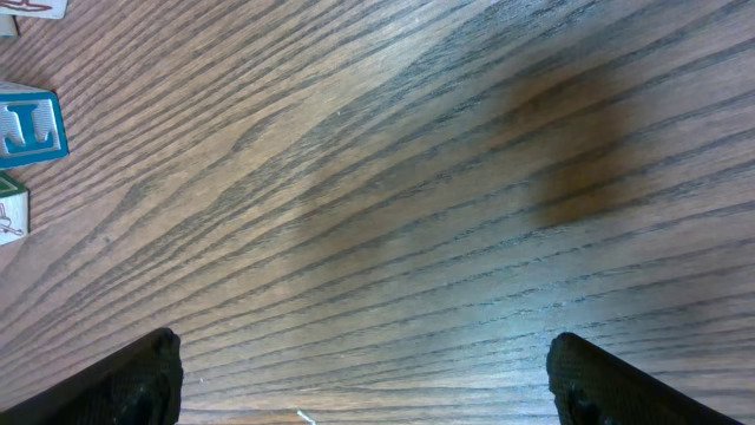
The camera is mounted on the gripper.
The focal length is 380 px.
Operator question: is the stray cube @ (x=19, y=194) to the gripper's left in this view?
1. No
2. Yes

2.

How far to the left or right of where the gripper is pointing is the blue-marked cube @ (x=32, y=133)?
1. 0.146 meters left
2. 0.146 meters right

1.

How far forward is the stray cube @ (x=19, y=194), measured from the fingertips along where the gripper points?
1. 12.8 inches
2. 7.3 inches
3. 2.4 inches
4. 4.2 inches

4.

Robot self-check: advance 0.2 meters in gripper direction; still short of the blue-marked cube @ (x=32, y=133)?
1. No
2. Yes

1.

